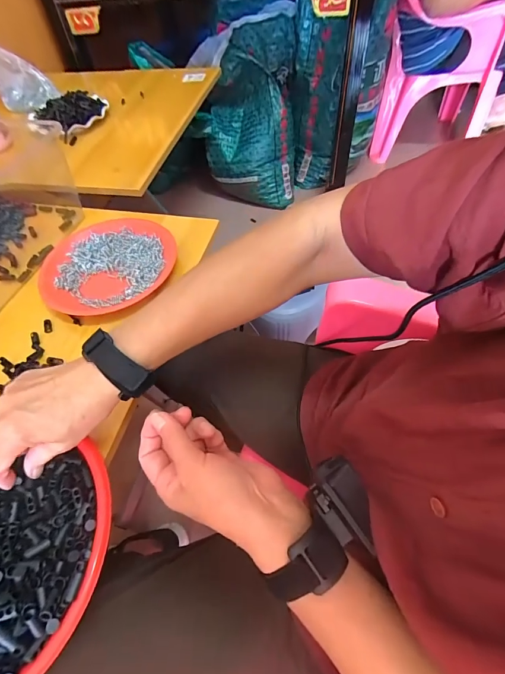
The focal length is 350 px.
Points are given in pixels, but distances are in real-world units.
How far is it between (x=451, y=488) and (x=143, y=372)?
0.24 meters

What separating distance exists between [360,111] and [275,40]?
14.60 inches

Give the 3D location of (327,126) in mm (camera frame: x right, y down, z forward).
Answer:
(275, -781, 1308)

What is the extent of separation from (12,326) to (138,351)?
0.29m

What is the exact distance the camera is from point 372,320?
458 millimetres

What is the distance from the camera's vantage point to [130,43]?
114.5cm

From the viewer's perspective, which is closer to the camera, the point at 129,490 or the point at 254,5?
the point at 129,490

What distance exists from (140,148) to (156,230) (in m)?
0.82

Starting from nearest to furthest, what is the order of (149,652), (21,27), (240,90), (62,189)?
(149,652) < (62,189) < (21,27) < (240,90)

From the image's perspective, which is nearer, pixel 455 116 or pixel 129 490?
pixel 129 490

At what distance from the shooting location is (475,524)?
0.726 feet

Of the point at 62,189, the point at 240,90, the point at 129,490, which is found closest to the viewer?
the point at 62,189

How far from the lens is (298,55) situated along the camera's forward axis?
1.21 m

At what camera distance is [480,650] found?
0.17m

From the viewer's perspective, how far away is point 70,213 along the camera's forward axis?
0.60 meters

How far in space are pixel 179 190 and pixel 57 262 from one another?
40.71 inches

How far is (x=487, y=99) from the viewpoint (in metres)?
1.35

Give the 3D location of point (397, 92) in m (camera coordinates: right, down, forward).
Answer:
(0.541, -0.921, 1.343)

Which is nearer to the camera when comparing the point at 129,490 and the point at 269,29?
the point at 129,490

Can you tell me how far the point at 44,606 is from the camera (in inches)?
9.85

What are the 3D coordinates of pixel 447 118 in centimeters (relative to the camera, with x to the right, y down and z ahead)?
(91.3, -103.1, 169.6)

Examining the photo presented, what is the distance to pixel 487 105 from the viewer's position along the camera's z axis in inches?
54.83

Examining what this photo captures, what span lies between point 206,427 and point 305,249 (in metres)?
0.17
